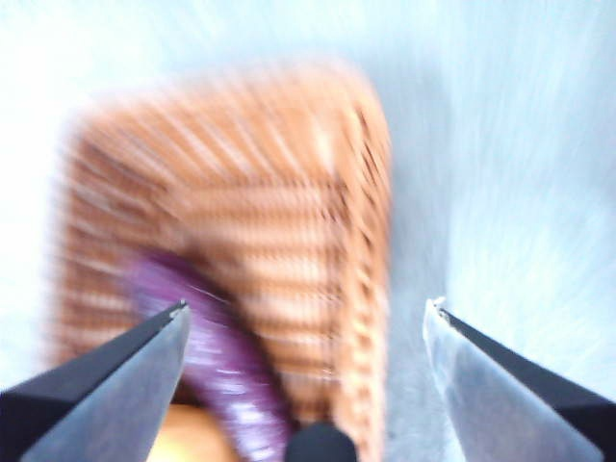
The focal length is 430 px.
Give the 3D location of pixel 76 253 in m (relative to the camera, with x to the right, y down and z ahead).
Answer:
(-0.139, 0.014, 0.254)

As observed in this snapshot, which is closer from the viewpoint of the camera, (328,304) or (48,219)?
(328,304)

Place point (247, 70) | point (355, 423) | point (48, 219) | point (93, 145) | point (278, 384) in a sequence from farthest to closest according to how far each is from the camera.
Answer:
point (48, 219) > point (247, 70) > point (93, 145) > point (278, 384) > point (355, 423)

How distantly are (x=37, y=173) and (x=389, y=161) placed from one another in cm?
29.7

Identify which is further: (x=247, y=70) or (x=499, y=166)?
(x=247, y=70)

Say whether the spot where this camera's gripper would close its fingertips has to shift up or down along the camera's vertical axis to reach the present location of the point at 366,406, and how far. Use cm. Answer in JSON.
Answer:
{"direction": "down", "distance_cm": 4.9}

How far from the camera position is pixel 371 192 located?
0.186 meters

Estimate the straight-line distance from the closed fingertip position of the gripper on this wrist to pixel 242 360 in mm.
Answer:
108

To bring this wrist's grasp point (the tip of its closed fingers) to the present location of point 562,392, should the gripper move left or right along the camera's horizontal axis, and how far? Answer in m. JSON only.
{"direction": "right", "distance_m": 0.048}

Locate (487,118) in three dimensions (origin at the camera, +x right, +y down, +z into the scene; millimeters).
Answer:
(92, -59, 232)

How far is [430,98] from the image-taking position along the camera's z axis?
0.244 meters

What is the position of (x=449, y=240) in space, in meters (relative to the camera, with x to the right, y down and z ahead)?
(0.073, 0.006, 0.235)

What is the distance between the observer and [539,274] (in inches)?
8.57

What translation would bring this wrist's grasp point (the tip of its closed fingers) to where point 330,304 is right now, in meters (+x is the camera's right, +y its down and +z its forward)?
(0.009, 0.018, 0.120)

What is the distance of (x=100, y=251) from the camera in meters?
0.264

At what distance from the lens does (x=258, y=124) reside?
0.222m

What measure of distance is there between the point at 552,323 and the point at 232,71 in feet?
0.809

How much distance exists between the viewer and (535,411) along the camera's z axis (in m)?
0.081

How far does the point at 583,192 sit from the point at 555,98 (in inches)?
1.94

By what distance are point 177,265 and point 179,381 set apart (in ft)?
0.235

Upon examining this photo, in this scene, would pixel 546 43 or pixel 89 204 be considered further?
pixel 89 204

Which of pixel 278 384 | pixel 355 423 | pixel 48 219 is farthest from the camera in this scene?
pixel 48 219

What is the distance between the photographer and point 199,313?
0.232 m

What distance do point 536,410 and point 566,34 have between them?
210 millimetres

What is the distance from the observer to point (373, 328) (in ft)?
0.615

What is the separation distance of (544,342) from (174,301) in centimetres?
19.1

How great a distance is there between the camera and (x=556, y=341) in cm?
21.3
